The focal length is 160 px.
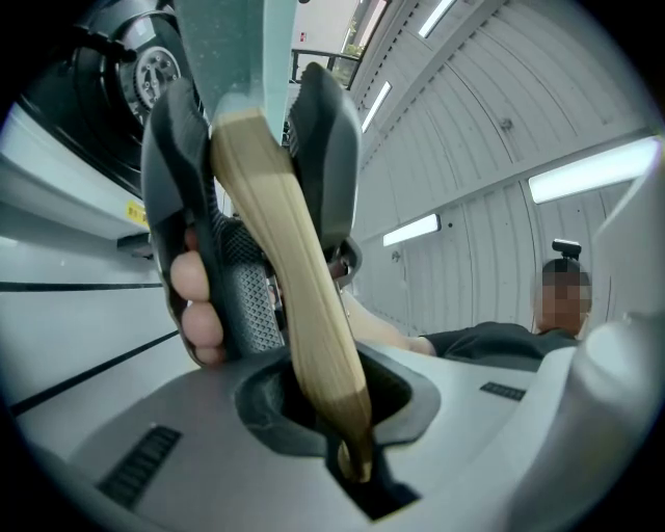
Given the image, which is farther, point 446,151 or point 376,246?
point 376,246

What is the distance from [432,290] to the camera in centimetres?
201.3

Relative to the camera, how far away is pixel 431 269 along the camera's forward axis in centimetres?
201.1

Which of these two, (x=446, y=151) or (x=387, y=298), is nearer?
(x=446, y=151)

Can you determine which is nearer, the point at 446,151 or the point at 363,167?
the point at 446,151

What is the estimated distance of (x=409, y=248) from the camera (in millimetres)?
2377

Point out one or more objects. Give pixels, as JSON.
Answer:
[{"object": "handle", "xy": [296, 259]}]

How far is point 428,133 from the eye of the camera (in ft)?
5.38

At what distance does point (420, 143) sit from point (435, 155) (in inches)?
14.91

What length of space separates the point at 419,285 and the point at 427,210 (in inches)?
44.25

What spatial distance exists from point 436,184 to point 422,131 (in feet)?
3.00

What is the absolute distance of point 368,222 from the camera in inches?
135.71

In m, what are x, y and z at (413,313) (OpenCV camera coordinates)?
(1.331, 0.814, 2.385)

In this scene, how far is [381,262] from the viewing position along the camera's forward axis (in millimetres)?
3118

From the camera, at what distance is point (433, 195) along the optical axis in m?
1.82

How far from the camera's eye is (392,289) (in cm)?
287.6

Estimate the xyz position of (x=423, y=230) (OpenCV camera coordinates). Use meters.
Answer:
(1.098, -0.418, 1.732)

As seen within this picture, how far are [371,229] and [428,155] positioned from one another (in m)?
1.84
